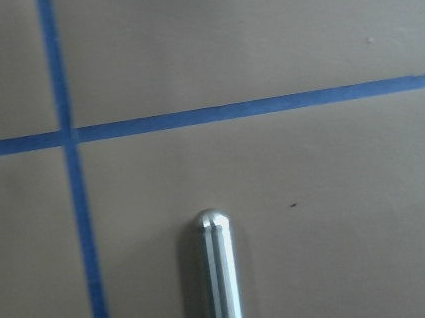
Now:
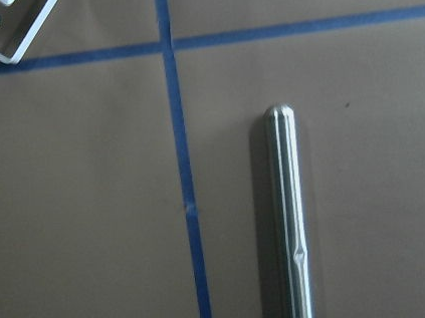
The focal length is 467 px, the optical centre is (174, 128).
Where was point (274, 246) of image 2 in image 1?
out of view
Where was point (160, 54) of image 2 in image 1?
[60, 148]
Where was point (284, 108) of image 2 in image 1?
[217, 216]
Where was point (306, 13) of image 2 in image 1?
[240, 94]
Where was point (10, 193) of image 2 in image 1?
out of view
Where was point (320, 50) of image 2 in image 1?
[258, 138]
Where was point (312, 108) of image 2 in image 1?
[252, 210]
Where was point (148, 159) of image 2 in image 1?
[46, 283]
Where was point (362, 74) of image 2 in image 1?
[309, 166]
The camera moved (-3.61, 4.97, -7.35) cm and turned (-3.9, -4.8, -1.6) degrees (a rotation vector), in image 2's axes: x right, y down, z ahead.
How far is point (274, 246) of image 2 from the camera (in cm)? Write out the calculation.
Match in image 1: out of view, so can't triangulate
Depth by eye ≈ 37.9 cm
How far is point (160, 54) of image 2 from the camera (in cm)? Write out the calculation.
Match in image 1: (60, 148)
Lens distortion: small
Corrected for the turn = (60, 148) rotated by (3.9, 4.8, 1.6) degrees = (101, 114)
Disparity in y = 114 - 54 = 60 px
Pixels from centre = 114 - 128 = -14 px
Depth = (focal length × move down - pixels from centre × move ahead) / disparity = (467 × 4.97 - (-14) × (-7.35)) / 60 = (2320.99 - 102.9) / 60 = 2218.09 / 60 = 37.0 cm
